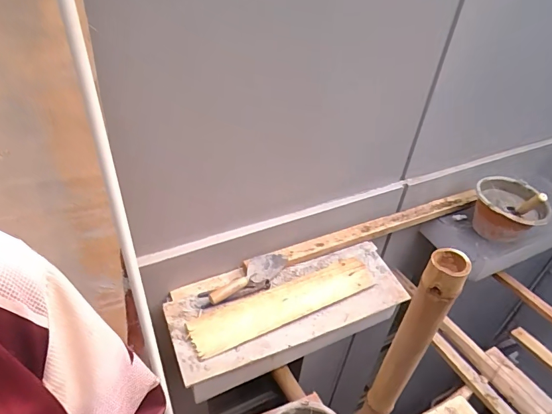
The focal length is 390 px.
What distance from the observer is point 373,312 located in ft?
3.93

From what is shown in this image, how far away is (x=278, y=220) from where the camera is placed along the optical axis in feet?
4.11

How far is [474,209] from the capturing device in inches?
57.30

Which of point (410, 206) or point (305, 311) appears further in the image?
point (410, 206)

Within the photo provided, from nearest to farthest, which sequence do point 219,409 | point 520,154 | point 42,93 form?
point 42,93 → point 520,154 → point 219,409

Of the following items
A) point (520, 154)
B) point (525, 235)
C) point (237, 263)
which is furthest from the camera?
point (520, 154)

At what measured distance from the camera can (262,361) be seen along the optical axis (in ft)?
3.55

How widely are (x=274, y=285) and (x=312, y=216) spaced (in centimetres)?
26.1

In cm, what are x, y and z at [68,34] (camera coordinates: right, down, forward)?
(-30.0, -24.9, 56.9)

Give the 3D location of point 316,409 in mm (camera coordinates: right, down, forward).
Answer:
(126, 627, 1216)

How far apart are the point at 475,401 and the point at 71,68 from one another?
1.59m

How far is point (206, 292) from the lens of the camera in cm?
115.6

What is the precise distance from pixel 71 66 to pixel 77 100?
5.3 centimetres

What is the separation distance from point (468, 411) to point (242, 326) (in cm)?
88.0

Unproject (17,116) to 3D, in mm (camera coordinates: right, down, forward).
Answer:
(-408, -143, 621)

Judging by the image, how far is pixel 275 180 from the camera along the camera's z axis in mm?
1122

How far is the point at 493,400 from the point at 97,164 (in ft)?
4.88

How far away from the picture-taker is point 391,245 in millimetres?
1740

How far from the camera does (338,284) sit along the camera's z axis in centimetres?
122.1

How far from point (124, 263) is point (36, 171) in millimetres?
229

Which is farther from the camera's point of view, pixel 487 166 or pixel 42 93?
pixel 487 166

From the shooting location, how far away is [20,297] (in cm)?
22.5

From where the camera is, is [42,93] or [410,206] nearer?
[42,93]
